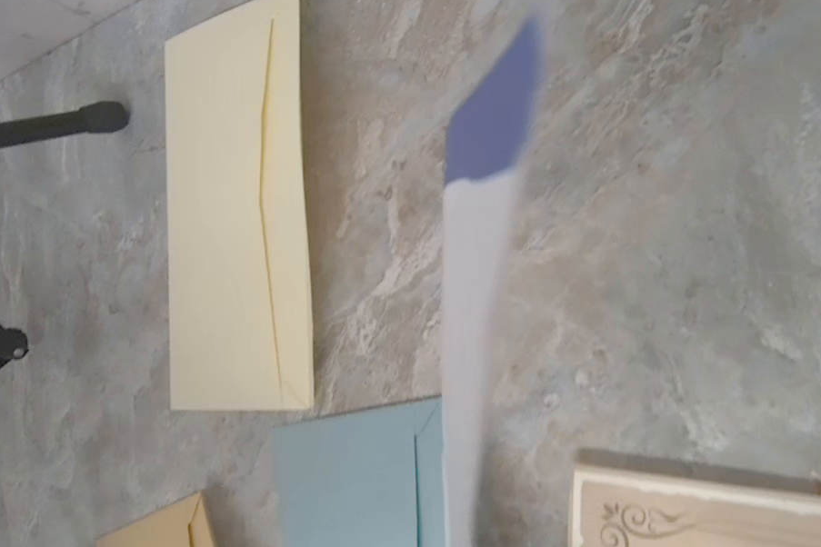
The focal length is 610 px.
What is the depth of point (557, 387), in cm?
26.9
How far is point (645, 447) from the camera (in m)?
0.251
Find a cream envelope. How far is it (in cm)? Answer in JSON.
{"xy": [237, 209], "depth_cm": 36.1}
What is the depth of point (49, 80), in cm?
45.7
